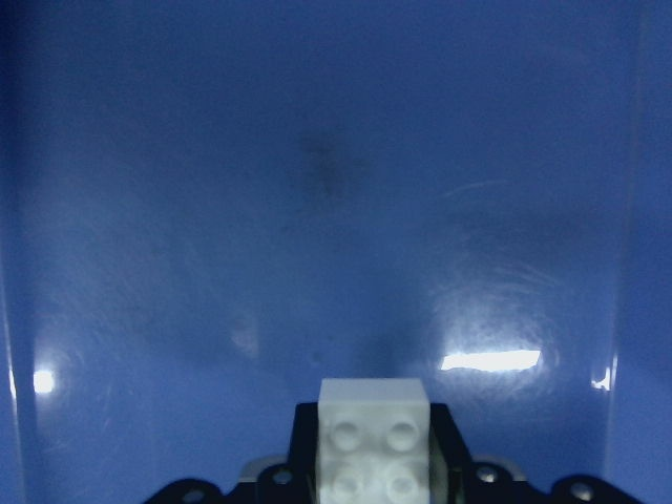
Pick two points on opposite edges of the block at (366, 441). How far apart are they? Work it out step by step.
True size: about 3.1 cm
Opposite edges: (318, 441), (427, 441)
Apparent size = 427 - 318 = 109 px
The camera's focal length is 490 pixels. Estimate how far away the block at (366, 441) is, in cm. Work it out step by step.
Distance = focal length * true size / apparent size = 490 * 3.1 / 109 = 13.9 cm
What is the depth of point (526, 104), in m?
0.166
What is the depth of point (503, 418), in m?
0.182
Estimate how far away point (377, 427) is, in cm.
13.7
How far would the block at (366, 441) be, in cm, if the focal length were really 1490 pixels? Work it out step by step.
Distance = focal length * true size / apparent size = 1490 * 3.1 / 109 = 42.4 cm
